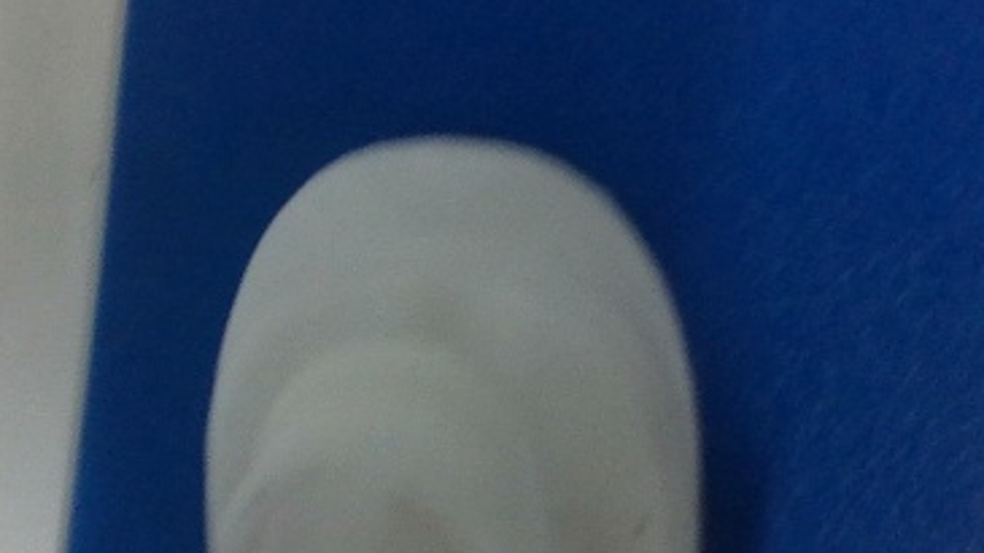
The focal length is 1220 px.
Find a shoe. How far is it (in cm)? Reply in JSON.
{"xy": [446, 449], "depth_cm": 11.7}
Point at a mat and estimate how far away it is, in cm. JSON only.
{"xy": [907, 230], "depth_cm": 11.6}
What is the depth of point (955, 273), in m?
0.116
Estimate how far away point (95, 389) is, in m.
0.137
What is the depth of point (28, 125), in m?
0.132
